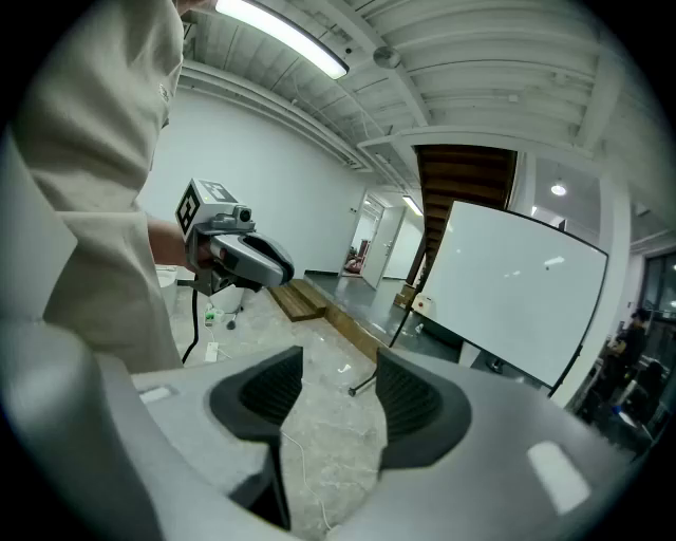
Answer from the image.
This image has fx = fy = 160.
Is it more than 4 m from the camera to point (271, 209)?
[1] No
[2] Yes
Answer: 1
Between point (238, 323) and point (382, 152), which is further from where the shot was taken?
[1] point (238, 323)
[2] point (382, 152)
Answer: 2
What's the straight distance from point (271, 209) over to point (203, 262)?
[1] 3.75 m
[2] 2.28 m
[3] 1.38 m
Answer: 2
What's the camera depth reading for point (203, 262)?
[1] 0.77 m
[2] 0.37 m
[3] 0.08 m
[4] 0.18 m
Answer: 4
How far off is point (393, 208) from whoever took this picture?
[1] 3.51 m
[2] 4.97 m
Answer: 1
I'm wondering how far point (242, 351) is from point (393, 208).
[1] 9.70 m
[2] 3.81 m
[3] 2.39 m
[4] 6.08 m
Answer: 2
